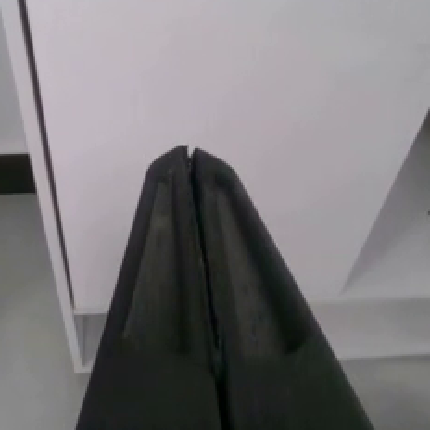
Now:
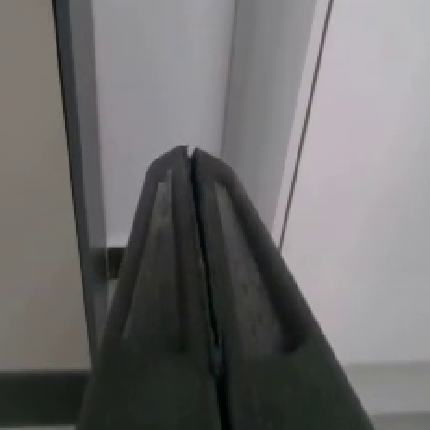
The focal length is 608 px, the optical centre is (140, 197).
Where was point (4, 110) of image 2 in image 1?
out of view
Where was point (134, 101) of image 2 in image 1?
out of view
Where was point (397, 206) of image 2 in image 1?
[215, 88]
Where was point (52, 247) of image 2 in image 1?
out of view
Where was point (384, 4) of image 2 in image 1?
out of view
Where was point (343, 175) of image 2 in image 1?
[113, 34]
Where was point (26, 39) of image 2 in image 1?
out of view
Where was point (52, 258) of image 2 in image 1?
out of view
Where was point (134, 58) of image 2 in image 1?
out of view
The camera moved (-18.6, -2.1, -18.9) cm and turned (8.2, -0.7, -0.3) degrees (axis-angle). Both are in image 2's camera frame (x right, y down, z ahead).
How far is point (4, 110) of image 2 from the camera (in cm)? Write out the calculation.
Same point in image 1: out of view, so can't triangulate
Depth ≈ 47.6 cm
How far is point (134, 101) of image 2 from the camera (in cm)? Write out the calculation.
Same point in image 1: out of view, so can't triangulate
Depth ≈ 77.5 cm
